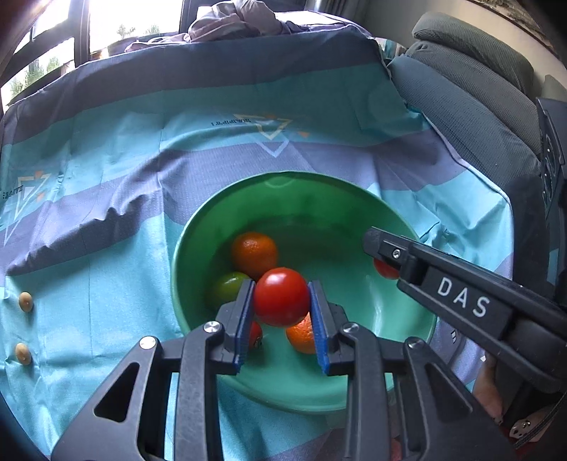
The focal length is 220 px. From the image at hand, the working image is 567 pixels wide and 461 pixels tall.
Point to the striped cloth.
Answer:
(106, 198)

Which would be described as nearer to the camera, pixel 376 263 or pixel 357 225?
pixel 376 263

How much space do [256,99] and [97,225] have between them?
0.46 meters

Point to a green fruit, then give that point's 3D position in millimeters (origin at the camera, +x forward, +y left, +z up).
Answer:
(226, 289), at (175, 48, -48)

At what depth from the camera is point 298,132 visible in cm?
44.7

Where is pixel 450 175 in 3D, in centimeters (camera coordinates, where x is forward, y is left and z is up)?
(41.4, -41.7, 14.3)

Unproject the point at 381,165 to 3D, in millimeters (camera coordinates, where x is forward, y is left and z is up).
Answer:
(451, -225, 154)

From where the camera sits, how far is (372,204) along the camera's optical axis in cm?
20.7

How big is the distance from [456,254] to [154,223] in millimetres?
479

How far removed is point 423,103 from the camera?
1.542ft

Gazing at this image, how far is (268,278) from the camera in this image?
0.11 metres

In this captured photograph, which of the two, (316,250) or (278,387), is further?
(316,250)

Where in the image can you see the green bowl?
(354, 209)

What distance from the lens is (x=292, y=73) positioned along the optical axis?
455mm

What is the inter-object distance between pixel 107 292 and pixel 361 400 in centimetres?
25.0

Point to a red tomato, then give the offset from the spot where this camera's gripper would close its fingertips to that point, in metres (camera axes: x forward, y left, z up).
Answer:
(281, 296), offset (-0.029, 0.001, 0.004)

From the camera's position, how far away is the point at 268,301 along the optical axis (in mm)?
102

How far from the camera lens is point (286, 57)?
41.6cm

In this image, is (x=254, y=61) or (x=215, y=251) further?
(x=254, y=61)

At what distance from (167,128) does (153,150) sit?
9.6 cm

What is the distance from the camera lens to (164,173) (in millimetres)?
267
